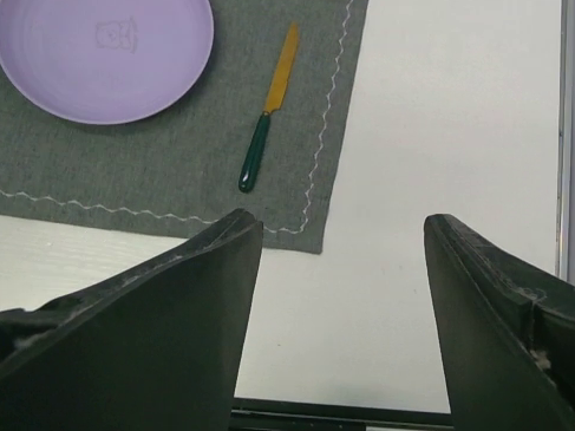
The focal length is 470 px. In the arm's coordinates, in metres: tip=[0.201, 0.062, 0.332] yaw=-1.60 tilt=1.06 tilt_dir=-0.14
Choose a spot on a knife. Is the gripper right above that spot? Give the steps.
Knife: at (248, 177)
Where the gripper would land: (279, 238)
Error right in the picture ≈ -0.033 m
Error up in the picture ≈ 0.060 m
Picture right, in the arm's axes = (cos(yaw), sin(yaw)) = (cos(-1.60), sin(-1.60)) = (-0.029, -1.000)
Picture up, in the arm's axes = (-sin(yaw), cos(yaw)) = (1.000, -0.029)
Move = error right × picture right + error up × picture up = -0.033 × (-0.029, -1.000) + 0.060 × (1.000, -0.029) = (0.061, 0.031) m
Target = tip + move = (0.201, 0.062) + (0.061, 0.031) = (0.262, 0.093) m
Distance to move = √(0.061² + 0.031²) = 0.068 m
Lined up (within 0.02 m)? 0.068 ≥ 0.02, so no
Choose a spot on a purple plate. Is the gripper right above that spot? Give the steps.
Purple plate: at (104, 19)
Where the gripper would land: (279, 238)
Error right in the picture ≈ -0.184 m
Error up in the picture ≈ 0.217 m
Picture right, in the arm's axes = (cos(yaw), sin(yaw)) = (cos(-1.60), sin(-1.60)) = (-0.029, -1.000)
Picture up, in the arm's axes = (-sin(yaw), cos(yaw)) = (1.000, -0.029)
Move = error right × picture right + error up × picture up = -0.184 × (-0.029, -1.000) + 0.217 × (1.000, -0.029) = (0.222, 0.178) m
Target = tip + move = (0.201, 0.062) + (0.222, 0.178) = (0.423, 0.240) m
Distance to move = √(0.222² + 0.178²) = 0.285 m
Lined up (within 0.02 m)? 0.285 ≥ 0.02, so no
